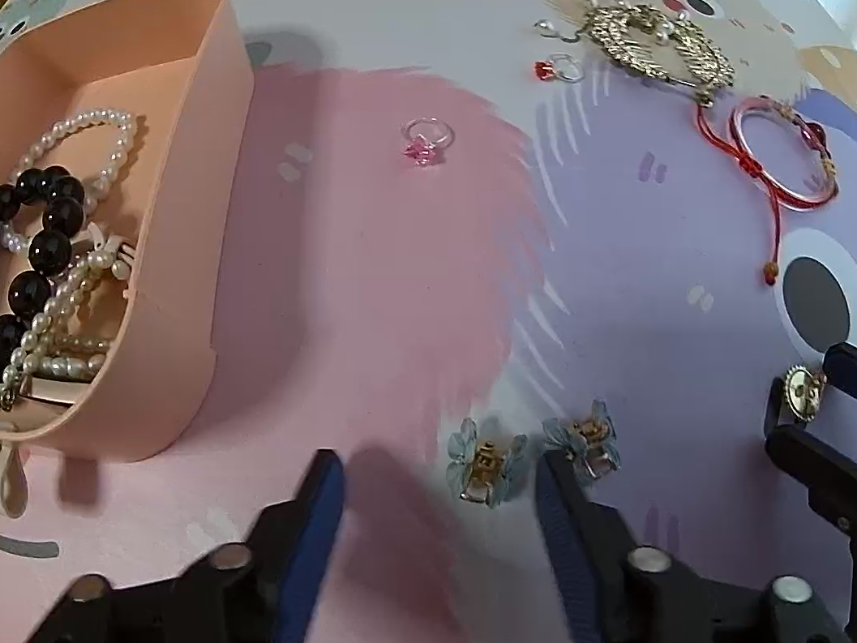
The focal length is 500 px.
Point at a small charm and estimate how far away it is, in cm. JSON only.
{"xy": [482, 470], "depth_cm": 12.5}
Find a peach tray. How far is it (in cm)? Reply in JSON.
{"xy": [158, 53], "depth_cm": 17.3}
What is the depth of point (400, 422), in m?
0.137
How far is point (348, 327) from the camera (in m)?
0.145
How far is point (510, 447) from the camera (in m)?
0.136
